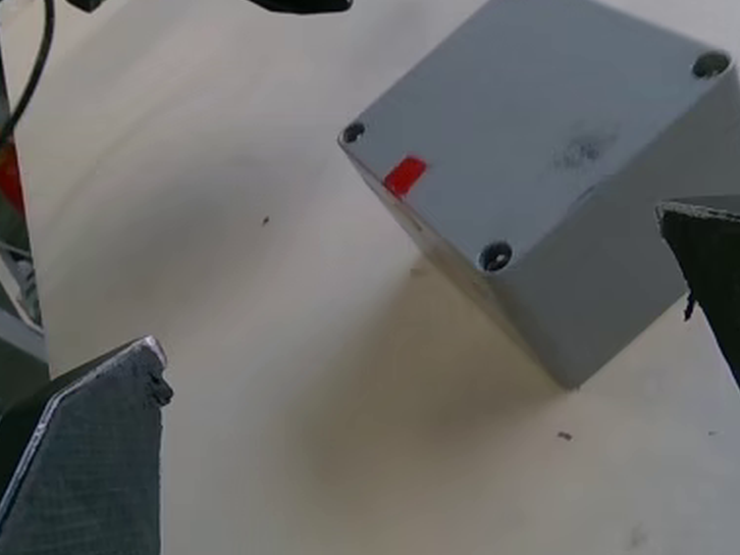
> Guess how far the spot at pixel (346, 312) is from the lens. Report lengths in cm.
Around 24.3 cm.
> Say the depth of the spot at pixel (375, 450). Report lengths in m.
The camera is 0.207 m from the spot at pixel (375, 450).
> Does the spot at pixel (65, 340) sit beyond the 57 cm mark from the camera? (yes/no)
No.
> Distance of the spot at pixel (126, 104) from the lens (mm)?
I'd estimate 392 mm.
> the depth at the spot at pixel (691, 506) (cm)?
About 16.7 cm.
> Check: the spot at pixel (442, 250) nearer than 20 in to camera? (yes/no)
Yes.
